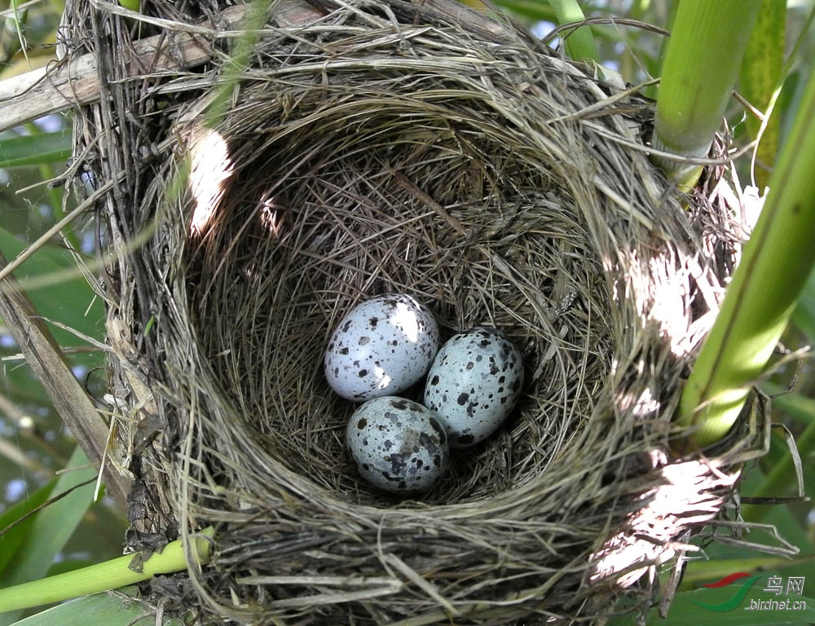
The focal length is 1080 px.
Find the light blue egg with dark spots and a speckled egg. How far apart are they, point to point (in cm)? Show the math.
Light blue egg with dark spots: at (474, 384), depth ≈ 17.7 cm
Speckled egg: at (381, 347), depth ≈ 18.1 cm
Offset in the image plane ≈ 1.6 cm
Depth offset = 18.1 - 17.7 = 0.4 cm
Distance = √(offset in the image plane² + depth offset²) = √(1.6² + 0.4²) = 1.6 cm
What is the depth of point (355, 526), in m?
0.14
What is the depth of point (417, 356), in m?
0.18
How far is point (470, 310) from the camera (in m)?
0.19
